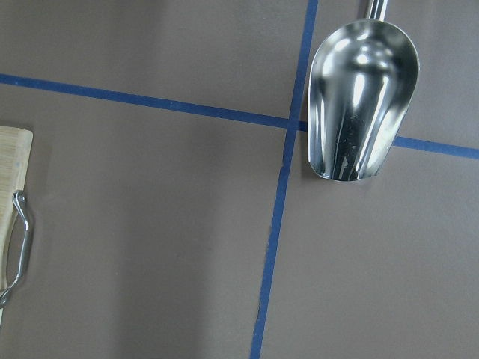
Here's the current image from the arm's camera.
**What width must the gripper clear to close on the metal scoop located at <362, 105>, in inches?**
3.7

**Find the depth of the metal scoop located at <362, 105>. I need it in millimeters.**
313

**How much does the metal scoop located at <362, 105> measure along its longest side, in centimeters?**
14.5

